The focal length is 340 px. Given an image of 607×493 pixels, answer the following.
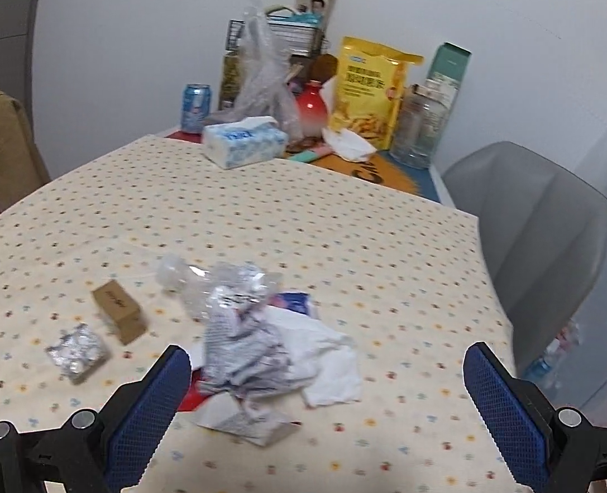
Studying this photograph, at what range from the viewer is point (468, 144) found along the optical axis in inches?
38.64

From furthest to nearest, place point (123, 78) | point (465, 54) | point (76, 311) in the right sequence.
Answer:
point (123, 78), point (465, 54), point (76, 311)

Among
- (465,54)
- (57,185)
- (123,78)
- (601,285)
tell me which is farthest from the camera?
(123,78)

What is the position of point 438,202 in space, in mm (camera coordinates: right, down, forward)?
(256, -84, 616)

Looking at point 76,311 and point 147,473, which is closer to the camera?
point 147,473

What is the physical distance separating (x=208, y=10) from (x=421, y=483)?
4.240 feet

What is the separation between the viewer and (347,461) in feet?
0.679

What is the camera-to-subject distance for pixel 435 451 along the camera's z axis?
0.218 metres

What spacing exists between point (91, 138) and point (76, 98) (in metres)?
0.214

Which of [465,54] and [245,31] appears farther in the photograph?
[465,54]

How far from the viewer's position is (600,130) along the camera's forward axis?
0.810 m

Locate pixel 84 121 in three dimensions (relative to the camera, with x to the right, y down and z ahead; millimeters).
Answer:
(-1003, -565, 1254)

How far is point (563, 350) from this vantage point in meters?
0.930

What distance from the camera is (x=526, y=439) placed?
60 millimetres

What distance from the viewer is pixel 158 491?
0.163 meters

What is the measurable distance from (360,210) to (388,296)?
0.673 ft

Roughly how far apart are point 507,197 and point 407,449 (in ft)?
2.469

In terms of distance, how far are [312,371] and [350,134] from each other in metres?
0.694

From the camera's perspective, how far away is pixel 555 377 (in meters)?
0.905

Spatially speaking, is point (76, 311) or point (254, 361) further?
point (76, 311)

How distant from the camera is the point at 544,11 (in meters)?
0.689

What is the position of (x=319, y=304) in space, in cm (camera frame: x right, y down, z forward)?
(1.6, 5.8, 34.5)

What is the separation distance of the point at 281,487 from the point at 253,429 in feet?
0.146
